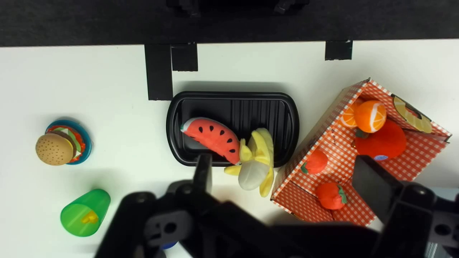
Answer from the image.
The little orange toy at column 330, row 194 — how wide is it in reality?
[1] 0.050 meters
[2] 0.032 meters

[1] 0.050 meters

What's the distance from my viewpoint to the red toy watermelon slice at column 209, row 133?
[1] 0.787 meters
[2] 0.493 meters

[2] 0.493 meters

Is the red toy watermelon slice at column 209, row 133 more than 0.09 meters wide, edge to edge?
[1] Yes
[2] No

[2] No

